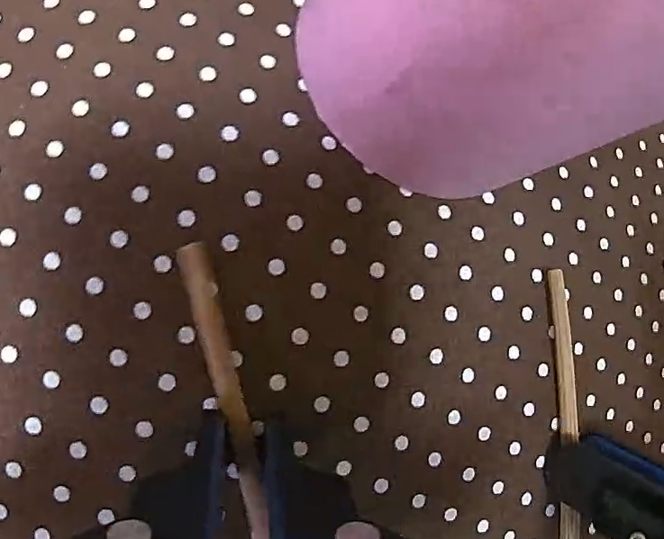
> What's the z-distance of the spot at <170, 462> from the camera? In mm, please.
~113 mm
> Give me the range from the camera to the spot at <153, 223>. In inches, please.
~4.6 in
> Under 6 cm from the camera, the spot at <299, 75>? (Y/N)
N
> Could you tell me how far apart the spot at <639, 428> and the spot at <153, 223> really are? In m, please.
~0.162 m
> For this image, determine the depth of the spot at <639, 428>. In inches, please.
~6.3 in
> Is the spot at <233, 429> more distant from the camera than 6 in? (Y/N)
N
